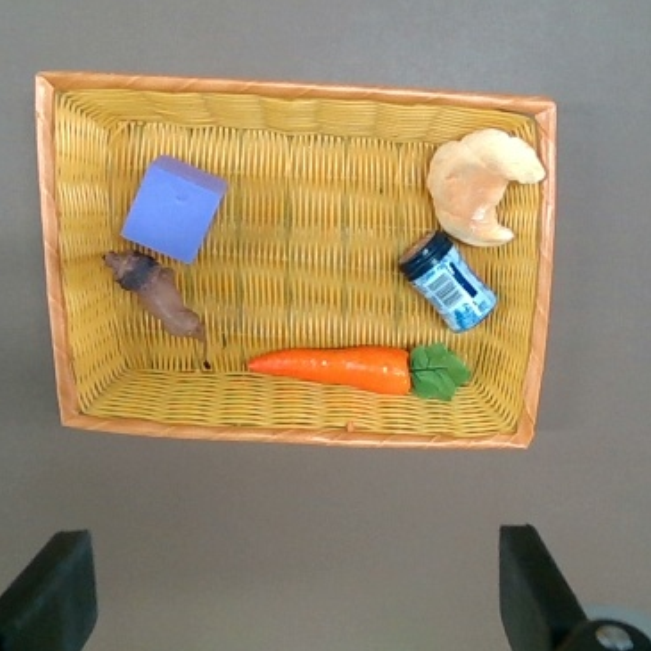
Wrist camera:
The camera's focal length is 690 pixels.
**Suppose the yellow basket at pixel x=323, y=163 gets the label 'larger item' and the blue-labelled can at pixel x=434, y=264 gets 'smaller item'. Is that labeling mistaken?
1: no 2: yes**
1

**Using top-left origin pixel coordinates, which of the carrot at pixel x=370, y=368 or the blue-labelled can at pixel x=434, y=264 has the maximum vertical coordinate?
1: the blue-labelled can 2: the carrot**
2

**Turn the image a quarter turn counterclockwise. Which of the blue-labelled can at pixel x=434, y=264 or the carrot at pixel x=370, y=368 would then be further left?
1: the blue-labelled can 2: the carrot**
1

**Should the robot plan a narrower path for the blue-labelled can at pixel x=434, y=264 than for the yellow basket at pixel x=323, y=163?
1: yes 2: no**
1

